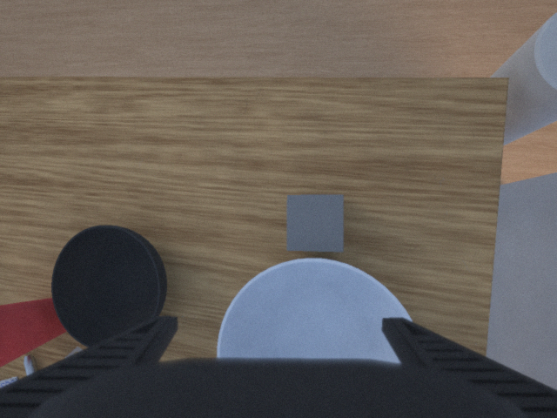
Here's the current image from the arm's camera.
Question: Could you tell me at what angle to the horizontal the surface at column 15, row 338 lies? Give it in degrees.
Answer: 84

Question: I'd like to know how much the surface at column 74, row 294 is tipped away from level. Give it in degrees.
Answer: 62

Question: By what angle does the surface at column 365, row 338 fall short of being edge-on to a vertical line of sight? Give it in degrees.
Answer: 90

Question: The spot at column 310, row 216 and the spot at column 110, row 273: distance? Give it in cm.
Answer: 26.3

